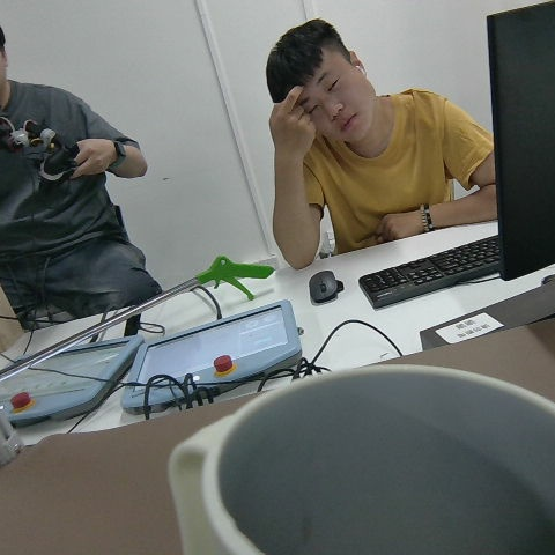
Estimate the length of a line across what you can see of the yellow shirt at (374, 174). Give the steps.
True size ≈ 42.2 cm
Opposite edges: (320, 205), (471, 119)
Size in the image = √((471 - 320)² + (205 - 119)²) = 174 px
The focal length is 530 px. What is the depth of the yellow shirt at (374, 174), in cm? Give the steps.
Distance = focal length × true size / size in the image = 530 × 42.2 / 174 = 128.5 cm
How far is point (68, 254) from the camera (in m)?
1.519
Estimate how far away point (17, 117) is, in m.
1.533
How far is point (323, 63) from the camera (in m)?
1.103
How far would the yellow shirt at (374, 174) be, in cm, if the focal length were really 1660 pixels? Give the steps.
Distance = focal length × true size / size in the image = 1660 × 42.2 / 174 = 402.6 cm
